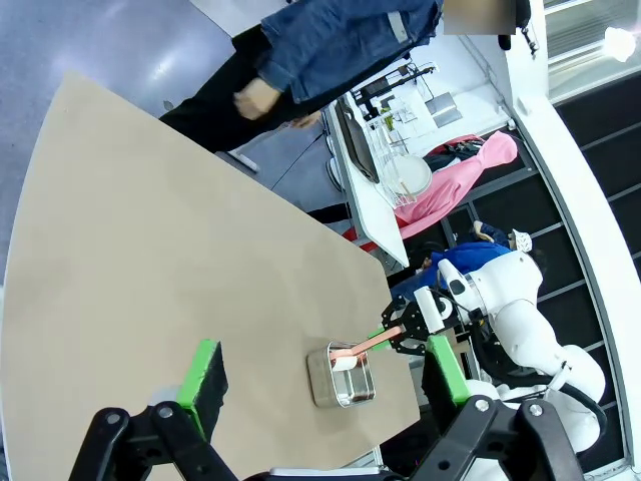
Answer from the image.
The depth at the counter at pixel [151, 252] is 44.0 cm.
From the lens, point [449, 63] is about 444.9 cm away.
The z-distance from the camera to point [298, 237] is 82.6 cm.
